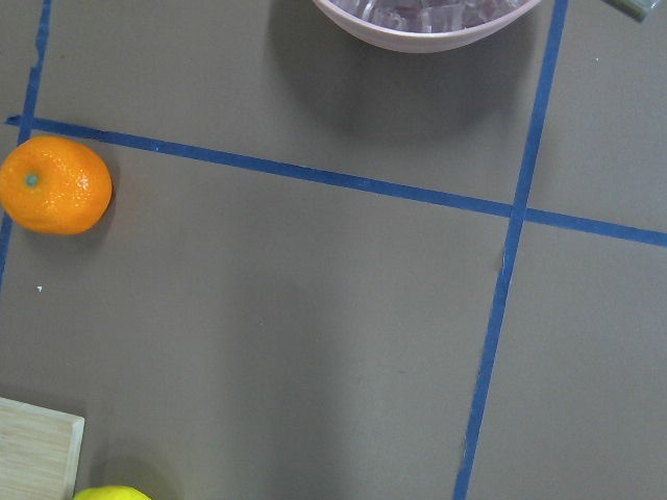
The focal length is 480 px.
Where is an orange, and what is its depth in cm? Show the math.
Pixel: (56, 188)
Opposite edges: (56, 136), (56, 233)
Size in pixels = 233 − 136 = 97 px
Real size ≈ 7.1 cm
Distance = focal length × real size / size in pixels = 480 × 7.1 / 97 = 35.1 cm
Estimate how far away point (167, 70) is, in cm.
38.5
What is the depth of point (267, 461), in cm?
38.4
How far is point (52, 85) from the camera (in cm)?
39.1
